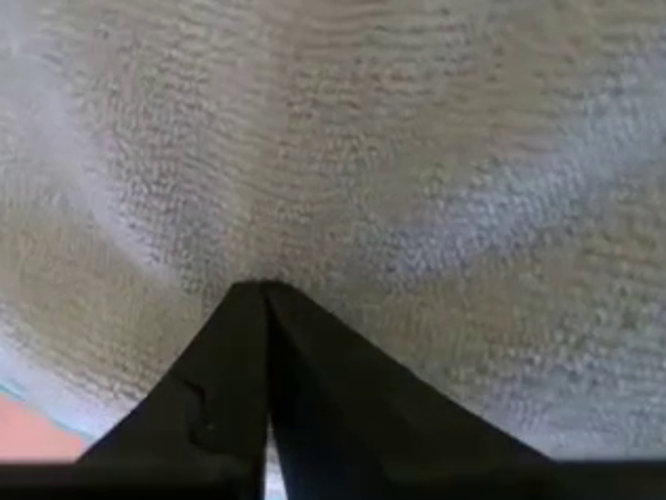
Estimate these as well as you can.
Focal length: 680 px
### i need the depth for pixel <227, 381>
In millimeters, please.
Roughly 73 mm from the viewpoint.

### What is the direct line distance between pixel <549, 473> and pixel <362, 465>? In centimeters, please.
Close to 2.9 cm.

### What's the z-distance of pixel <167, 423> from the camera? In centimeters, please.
Somewhere near 6.3 cm.

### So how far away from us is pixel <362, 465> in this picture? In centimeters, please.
It's about 6.7 cm away.

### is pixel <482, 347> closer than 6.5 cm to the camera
no

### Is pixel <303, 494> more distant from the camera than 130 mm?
no

